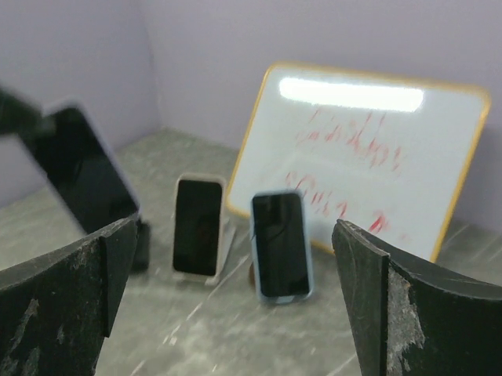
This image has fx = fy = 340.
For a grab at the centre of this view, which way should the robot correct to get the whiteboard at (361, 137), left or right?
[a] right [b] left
[a]
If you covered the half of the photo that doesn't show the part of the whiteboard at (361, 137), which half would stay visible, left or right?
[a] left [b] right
[b]
